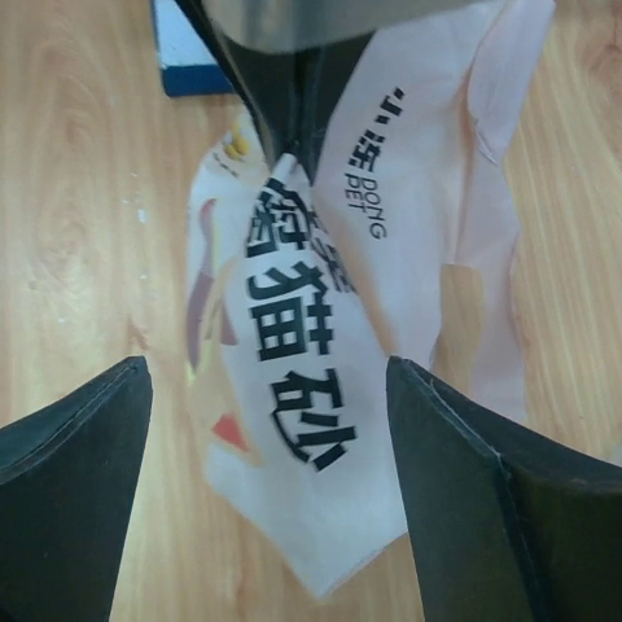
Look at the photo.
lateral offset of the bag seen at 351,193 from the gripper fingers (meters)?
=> Right 0.037 m
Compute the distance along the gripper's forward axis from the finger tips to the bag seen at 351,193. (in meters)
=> ~0.087 m
